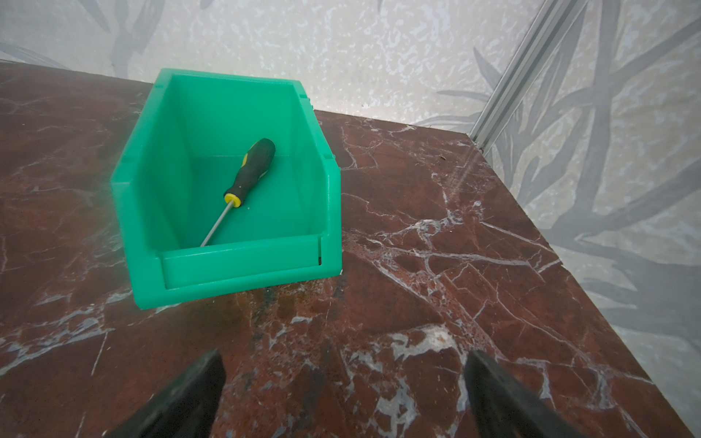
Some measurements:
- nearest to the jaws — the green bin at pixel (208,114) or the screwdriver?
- The screwdriver
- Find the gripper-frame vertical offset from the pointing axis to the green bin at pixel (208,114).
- 0.066 m up
